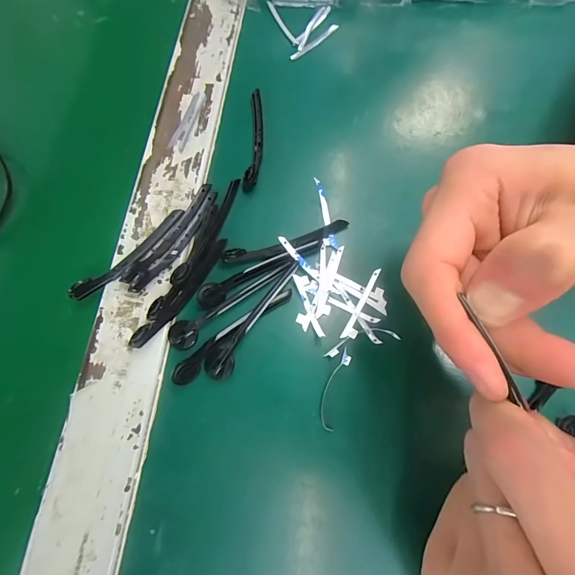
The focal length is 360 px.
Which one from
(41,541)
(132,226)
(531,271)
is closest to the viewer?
(531,271)

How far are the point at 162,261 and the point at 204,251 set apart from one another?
0.02 metres

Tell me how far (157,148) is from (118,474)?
0.594 feet

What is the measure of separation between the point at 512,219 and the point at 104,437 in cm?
19.8

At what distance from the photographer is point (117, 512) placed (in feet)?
0.52

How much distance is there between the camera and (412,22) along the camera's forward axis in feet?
0.89

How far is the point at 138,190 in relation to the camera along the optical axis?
211mm

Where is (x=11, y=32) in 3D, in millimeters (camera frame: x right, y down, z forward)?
(-618, -570, 795)

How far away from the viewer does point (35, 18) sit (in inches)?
31.34

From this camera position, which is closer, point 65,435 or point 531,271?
point 531,271

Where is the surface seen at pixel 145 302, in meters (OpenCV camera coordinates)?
(-0.076, 0.008, 0.190)

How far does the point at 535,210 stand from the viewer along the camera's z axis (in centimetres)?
12.6

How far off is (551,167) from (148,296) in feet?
0.61

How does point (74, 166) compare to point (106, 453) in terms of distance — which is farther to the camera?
point (74, 166)

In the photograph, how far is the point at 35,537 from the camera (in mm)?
156

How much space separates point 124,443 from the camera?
0.17 m

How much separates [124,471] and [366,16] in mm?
339

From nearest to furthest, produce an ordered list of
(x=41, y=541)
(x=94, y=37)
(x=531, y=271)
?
(x=531, y=271) < (x=41, y=541) < (x=94, y=37)

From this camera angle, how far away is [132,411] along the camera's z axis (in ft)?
0.57

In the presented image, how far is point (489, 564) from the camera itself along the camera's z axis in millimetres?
104

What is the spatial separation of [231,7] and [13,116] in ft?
3.04

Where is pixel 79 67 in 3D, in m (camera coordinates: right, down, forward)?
(-0.535, -0.567, 0.915)
